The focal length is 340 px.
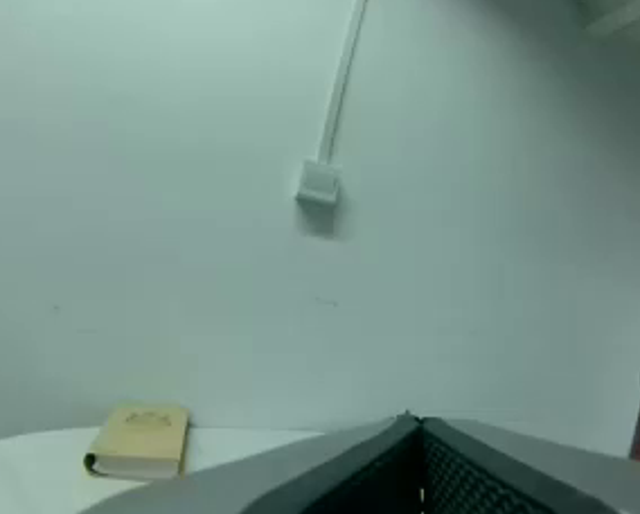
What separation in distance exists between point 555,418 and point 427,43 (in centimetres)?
135.4

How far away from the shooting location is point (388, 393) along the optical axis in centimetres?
83.2

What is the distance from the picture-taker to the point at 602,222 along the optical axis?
1.02m

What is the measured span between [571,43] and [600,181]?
61.3cm

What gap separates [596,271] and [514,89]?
76.6 centimetres

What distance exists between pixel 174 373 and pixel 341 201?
53.8 cm

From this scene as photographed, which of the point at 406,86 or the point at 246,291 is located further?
the point at 406,86

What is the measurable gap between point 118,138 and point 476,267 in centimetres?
94.9

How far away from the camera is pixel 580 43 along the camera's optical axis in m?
1.02

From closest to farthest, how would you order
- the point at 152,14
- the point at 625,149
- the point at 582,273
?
1. the point at 152,14
2. the point at 582,273
3. the point at 625,149

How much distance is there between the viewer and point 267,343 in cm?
77.8

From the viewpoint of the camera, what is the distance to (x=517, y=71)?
0.93 meters

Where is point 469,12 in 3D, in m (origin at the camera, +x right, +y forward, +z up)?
(0.441, 0.898, 0.822)

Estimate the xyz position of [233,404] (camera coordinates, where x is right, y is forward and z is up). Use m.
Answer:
(-0.207, 0.759, -0.330)

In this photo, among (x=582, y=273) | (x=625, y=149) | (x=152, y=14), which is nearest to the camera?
(x=152, y=14)

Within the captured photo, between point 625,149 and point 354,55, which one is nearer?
point 354,55

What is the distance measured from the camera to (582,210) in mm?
995

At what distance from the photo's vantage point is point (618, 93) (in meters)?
1.07

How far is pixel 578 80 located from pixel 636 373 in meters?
1.39

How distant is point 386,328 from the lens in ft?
2.74

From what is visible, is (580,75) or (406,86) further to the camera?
(580,75)

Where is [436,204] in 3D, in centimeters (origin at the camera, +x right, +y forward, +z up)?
(30.5, 86.4, 14.5)

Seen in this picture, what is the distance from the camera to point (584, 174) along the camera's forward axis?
100.1 centimetres
